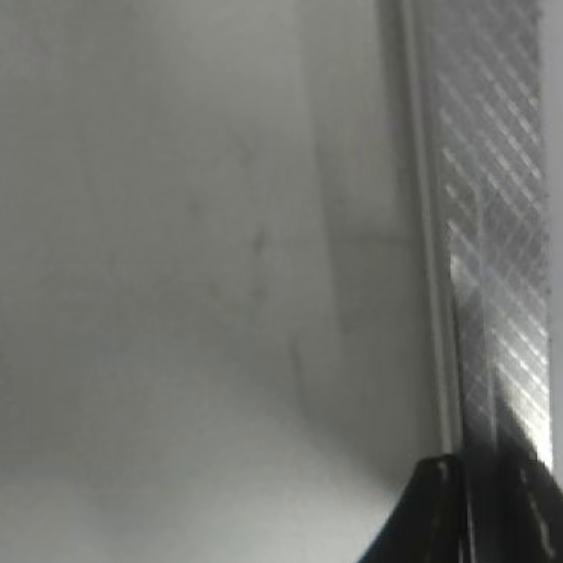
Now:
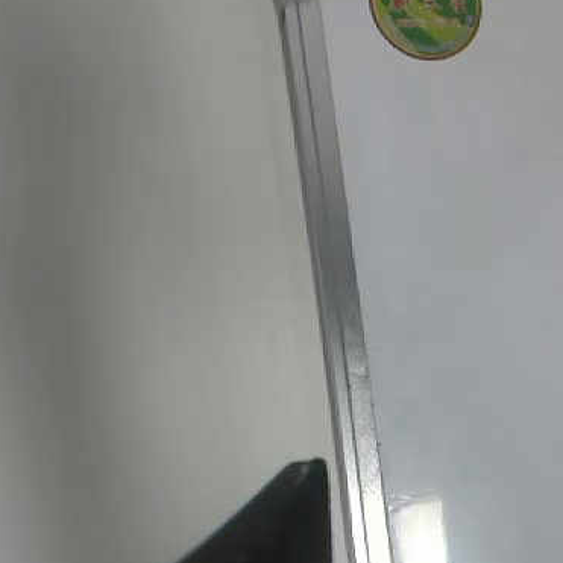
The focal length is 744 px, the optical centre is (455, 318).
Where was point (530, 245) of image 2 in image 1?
out of view
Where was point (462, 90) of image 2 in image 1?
out of view
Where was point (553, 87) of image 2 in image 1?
out of view
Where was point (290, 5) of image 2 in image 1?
out of view
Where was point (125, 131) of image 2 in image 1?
out of view
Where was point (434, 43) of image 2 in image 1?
out of view
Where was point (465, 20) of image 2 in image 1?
out of view
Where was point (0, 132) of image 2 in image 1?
out of view
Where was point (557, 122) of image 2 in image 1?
out of view
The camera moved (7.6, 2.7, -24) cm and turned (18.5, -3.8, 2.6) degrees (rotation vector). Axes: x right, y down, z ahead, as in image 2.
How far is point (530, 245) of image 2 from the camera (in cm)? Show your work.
Same point in image 1: out of view, so can't triangulate
Depth ≈ 37.9 cm
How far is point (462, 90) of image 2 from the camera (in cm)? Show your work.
Same point in image 1: out of view, so can't triangulate
Depth ≈ 37.4 cm
